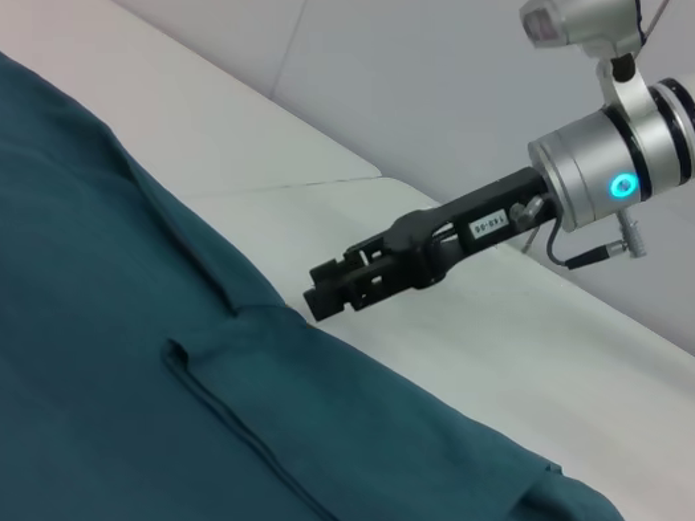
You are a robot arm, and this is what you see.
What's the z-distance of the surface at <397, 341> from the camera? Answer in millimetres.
I'd say 577 mm.
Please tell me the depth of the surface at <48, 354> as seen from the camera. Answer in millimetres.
Around 401 mm.
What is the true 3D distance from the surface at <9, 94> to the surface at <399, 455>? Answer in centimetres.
About 46.1 cm.
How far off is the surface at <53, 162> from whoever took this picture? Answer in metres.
Looks like 0.599 m.
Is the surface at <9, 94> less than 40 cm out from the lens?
no
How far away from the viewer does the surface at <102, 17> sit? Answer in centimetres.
105.4 cm or so.
